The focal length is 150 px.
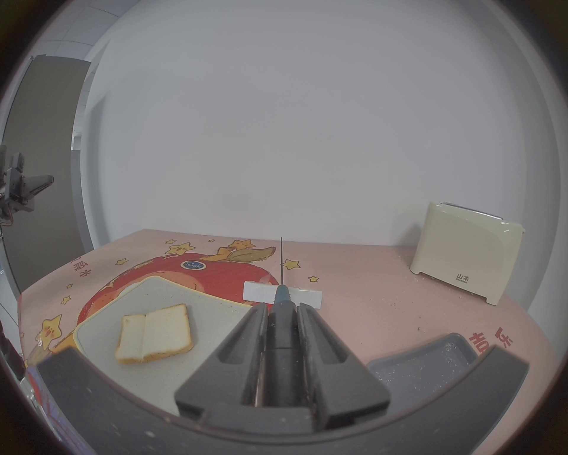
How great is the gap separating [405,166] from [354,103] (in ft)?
0.730

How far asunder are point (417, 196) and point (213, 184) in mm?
615

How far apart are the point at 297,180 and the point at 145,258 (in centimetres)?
45.5

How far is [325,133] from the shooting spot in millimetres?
355

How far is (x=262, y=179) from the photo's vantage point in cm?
41.1

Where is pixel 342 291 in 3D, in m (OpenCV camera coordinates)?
(0.101, 0.108, 0.240)

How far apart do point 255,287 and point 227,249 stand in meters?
0.207

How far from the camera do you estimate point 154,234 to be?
47.2 cm

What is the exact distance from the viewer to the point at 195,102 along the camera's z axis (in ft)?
1.198

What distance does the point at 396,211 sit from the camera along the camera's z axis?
1.253 ft

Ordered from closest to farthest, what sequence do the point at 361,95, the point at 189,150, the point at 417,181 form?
the point at 361,95, the point at 417,181, the point at 189,150

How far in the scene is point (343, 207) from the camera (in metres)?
0.403

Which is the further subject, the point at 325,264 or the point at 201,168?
the point at 201,168

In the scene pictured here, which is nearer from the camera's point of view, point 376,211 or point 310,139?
point 310,139

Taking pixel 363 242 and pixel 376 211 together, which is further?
pixel 363 242

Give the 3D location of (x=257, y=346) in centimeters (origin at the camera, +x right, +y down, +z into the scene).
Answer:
(-1.1, 5.2, 5.7)

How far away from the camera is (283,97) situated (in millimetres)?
339

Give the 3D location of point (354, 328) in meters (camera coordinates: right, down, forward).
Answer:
(0.093, 0.131, 0.166)

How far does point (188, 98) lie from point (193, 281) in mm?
558

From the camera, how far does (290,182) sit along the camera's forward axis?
40.4cm

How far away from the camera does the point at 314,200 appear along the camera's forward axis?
0.409 m

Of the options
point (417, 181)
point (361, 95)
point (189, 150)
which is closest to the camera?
point (361, 95)

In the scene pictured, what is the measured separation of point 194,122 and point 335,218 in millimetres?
525
